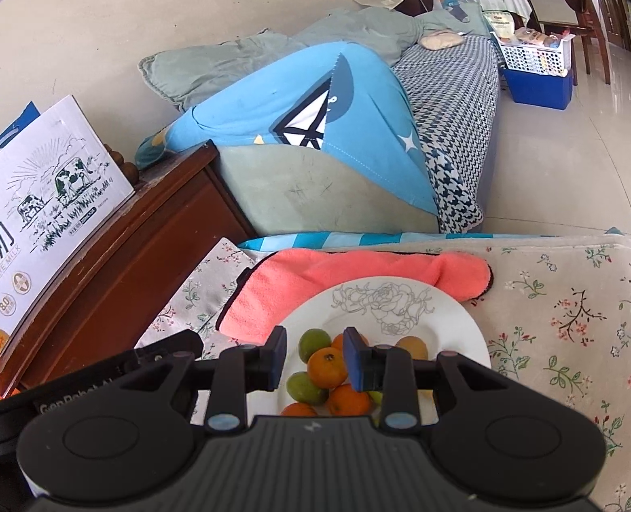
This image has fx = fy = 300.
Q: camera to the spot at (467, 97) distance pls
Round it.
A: About 60 cm
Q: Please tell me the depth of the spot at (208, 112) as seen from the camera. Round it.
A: About 39 cm
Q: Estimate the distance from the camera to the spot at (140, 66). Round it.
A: About 57 cm
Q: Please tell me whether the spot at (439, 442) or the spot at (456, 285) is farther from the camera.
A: The spot at (456, 285)
